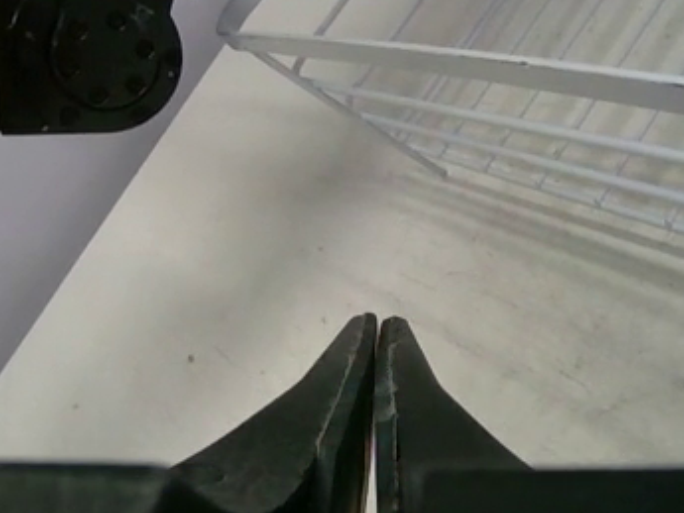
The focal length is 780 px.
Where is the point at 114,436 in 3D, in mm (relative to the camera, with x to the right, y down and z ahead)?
(-130, 104, 460)

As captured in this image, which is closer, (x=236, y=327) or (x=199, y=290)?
(x=236, y=327)

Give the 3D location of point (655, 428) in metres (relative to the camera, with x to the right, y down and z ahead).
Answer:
(0.095, 0.052, 0.228)

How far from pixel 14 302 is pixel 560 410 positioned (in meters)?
0.546

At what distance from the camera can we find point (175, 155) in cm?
62.0

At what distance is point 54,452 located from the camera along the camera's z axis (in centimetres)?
50.3

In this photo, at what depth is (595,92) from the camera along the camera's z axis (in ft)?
0.504

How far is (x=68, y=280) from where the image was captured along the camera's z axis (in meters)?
0.647

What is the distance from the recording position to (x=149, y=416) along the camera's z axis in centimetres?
44.3

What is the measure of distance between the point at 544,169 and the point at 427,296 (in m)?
0.072

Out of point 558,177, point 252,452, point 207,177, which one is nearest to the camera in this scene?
point 252,452

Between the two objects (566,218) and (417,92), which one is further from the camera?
(417,92)

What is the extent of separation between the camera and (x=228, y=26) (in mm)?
323

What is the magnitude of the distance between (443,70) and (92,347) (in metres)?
0.411

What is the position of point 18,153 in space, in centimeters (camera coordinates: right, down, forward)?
(-26.1, -8.4, 65.1)

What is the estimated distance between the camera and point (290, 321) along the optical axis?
0.392m

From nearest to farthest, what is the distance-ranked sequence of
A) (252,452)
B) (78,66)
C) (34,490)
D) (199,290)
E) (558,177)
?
(34,490), (252,452), (78,66), (558,177), (199,290)

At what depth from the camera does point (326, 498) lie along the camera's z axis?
0.066 meters

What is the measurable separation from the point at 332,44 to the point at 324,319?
168mm

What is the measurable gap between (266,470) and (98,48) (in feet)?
0.785

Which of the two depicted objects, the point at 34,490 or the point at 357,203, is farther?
the point at 357,203

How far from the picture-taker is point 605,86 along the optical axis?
148 mm

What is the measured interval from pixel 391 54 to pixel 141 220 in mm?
420
